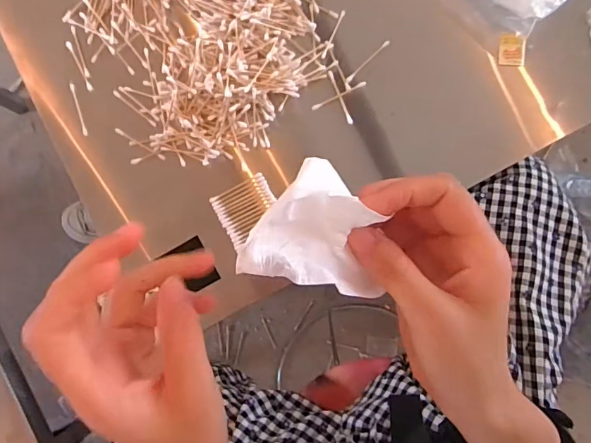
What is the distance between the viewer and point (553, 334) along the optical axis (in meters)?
0.473

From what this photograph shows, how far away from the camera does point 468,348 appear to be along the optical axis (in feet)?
0.713

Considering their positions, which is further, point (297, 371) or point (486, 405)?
point (297, 371)

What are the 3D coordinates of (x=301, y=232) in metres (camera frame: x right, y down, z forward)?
(0.003, 0.005, 0.207)

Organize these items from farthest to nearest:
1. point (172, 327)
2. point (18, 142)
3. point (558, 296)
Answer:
1. point (18, 142)
2. point (558, 296)
3. point (172, 327)

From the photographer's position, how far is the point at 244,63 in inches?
20.85

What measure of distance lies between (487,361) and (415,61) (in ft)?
1.976

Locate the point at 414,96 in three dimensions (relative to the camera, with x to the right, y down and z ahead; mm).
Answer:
(197, -207, 742)

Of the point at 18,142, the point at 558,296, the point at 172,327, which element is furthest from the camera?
the point at 18,142

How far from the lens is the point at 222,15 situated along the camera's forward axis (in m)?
0.560

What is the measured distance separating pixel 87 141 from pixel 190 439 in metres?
0.464

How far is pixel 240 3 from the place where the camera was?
546 mm

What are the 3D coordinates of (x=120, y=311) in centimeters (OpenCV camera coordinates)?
(-9.0, 4.6, 23.0)

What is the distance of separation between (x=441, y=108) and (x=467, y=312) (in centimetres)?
55.6

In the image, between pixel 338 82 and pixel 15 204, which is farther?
pixel 15 204

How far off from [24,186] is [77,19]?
661 mm

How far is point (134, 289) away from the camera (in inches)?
9.13

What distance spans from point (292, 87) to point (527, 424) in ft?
1.349

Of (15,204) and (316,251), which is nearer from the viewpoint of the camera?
(316,251)

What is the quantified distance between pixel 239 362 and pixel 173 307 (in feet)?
2.857

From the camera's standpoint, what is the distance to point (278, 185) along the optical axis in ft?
1.941

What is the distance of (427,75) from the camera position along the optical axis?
0.709 metres

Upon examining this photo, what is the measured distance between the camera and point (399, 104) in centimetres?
76.8
